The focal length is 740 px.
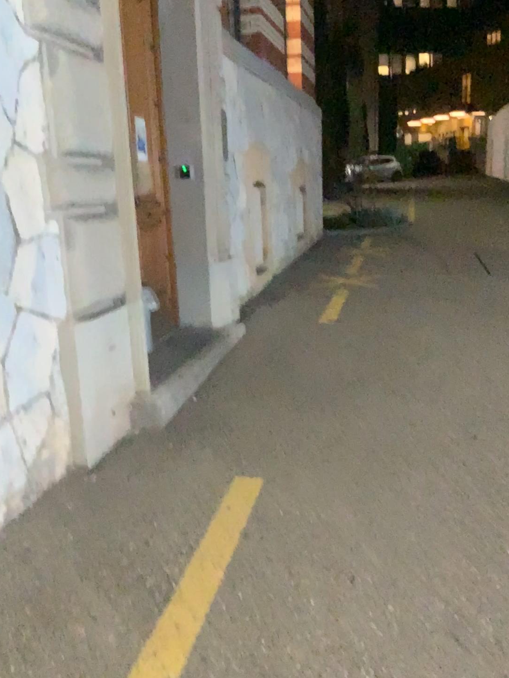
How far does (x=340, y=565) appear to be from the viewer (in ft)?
9.08

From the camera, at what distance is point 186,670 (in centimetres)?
222

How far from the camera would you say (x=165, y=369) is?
495 cm

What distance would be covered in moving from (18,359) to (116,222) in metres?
1.17

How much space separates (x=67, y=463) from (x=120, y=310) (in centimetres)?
98

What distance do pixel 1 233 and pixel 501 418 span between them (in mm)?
2840

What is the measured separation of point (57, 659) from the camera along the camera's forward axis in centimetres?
226

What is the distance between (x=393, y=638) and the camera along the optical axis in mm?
2333

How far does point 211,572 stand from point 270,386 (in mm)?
2154

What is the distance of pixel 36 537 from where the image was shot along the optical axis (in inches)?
118

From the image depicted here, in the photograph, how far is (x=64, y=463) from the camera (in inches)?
141

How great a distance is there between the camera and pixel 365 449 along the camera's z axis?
3833 millimetres

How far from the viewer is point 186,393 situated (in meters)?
4.67

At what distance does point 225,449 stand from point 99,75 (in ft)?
6.63

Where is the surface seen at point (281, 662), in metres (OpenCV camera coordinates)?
(0.08, 0.99, 2.24)

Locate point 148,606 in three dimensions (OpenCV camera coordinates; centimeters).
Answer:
(-36, 91, 251)

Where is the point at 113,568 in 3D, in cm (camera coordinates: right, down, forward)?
(-53, 86, 276)

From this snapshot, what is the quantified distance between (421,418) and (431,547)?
56.7 inches
